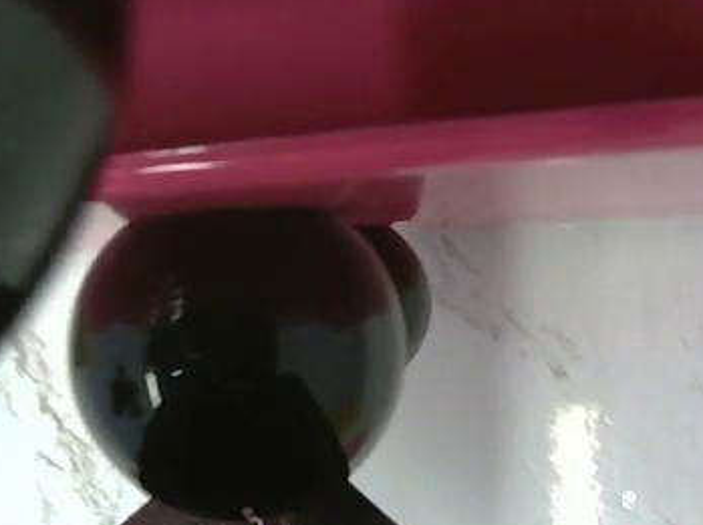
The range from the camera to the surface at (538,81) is 15.9 centimetres.
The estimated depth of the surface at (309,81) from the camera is 16.6 centimetres.
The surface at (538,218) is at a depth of 15.6 centimetres.
